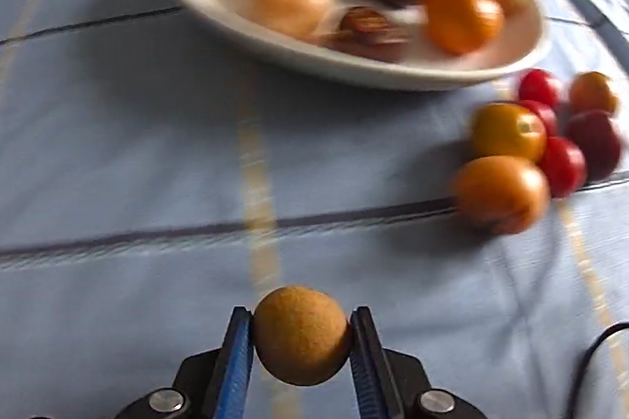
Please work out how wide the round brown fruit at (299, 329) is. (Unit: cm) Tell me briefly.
About 2.6 cm across.
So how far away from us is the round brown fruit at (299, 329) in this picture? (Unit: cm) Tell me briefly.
Looks like 10.7 cm.
